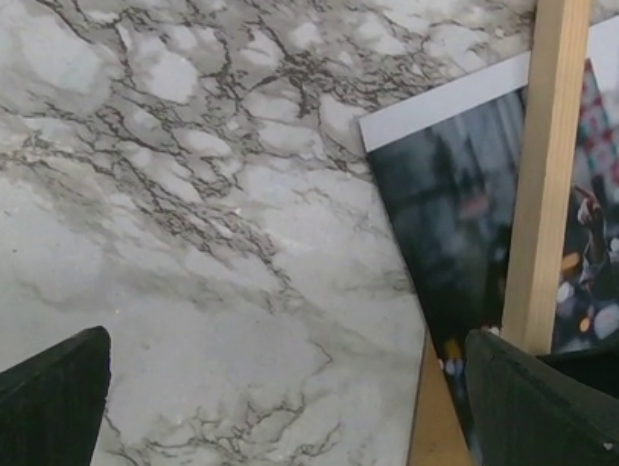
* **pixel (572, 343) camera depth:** 36.7 centimeters
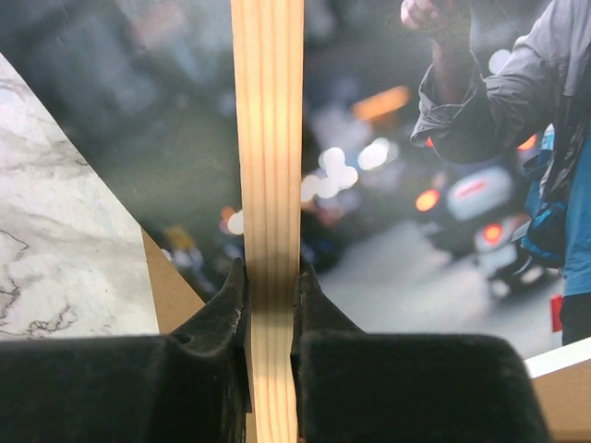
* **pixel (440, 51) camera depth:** 12.2 centimeters
